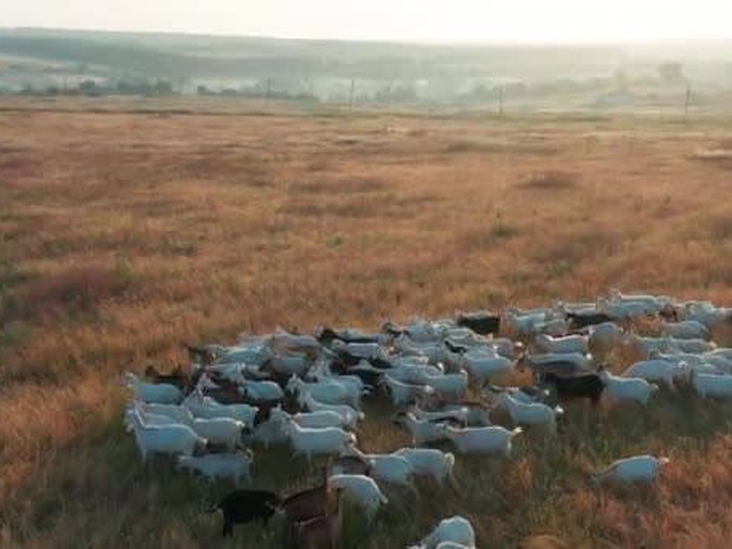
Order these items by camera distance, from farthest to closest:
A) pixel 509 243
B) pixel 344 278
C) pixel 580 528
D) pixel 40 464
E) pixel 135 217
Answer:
pixel 135 217 > pixel 509 243 > pixel 344 278 > pixel 40 464 > pixel 580 528

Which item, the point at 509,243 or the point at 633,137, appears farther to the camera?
the point at 633,137

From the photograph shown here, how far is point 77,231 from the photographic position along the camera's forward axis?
24.8 m

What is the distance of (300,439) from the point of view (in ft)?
32.4

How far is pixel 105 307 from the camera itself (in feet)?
55.9

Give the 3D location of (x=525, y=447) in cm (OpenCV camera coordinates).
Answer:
(163, 176, 1024)

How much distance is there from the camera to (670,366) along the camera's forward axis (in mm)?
11963

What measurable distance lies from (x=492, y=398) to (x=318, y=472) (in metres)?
2.59

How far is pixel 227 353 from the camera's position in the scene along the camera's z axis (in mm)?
12885

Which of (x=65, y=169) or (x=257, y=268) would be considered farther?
(x=65, y=169)

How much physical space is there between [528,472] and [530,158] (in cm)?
4188

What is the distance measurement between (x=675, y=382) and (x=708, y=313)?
3.05 meters

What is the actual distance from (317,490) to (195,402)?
3.07 meters

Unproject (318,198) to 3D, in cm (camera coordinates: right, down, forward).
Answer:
(-152, -244, 3185)

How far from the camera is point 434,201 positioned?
31320 mm

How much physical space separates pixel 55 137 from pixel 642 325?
52504 millimetres

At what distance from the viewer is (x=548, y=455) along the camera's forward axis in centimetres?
999

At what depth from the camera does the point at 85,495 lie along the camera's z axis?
9430 mm

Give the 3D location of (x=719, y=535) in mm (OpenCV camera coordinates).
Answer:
(2857, 2107, 8128)

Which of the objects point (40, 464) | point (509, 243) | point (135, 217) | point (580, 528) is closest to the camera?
point (580, 528)

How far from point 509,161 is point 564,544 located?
40.5m

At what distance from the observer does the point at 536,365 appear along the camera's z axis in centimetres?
1247
